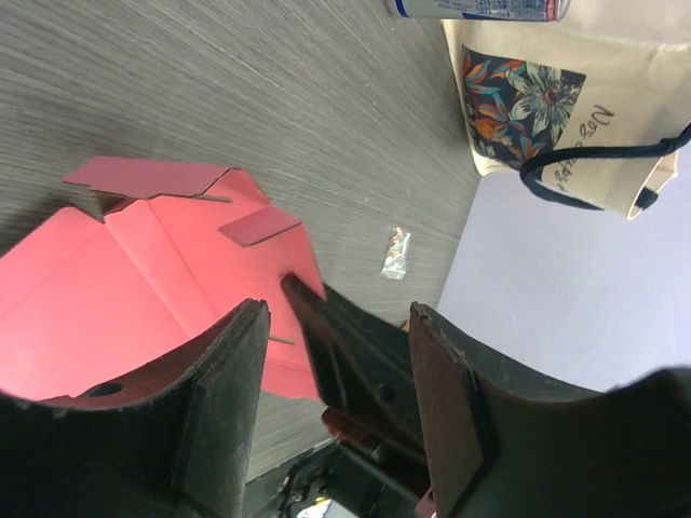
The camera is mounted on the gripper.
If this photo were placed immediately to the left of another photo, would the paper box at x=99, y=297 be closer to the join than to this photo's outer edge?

no

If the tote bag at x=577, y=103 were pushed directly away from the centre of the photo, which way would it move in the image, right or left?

right

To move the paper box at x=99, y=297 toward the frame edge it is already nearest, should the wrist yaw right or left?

right

